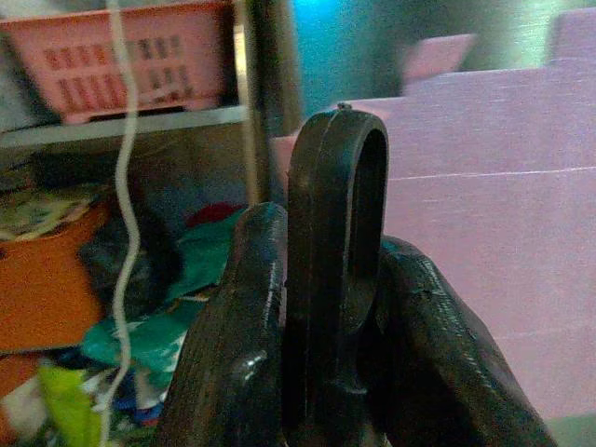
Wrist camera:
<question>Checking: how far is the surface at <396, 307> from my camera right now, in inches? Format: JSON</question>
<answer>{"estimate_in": 2.6}</answer>
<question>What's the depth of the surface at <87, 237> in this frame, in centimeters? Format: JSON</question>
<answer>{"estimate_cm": 60.2}</answer>
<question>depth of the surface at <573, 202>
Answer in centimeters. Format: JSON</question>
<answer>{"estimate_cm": 31.0}</answer>
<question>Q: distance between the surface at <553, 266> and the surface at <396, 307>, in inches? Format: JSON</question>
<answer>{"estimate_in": 13.3}</answer>
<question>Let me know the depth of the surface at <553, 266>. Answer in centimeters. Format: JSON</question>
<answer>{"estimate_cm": 33.1}</answer>
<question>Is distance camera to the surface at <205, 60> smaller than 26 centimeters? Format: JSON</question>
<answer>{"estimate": false}</answer>
